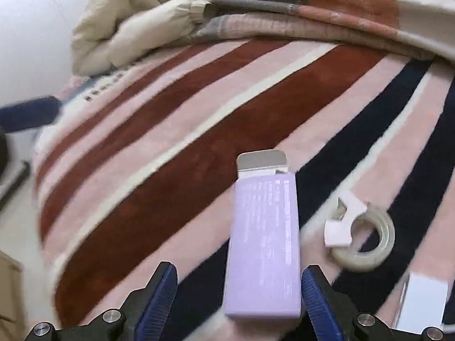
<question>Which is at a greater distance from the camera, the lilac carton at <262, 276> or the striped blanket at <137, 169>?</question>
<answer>the striped blanket</answer>
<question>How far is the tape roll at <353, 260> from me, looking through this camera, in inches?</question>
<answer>5.0 in</answer>
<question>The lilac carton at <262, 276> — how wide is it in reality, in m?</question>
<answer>0.036 m</answer>
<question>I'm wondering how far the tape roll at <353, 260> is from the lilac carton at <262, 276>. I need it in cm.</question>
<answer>5.4 cm</answer>
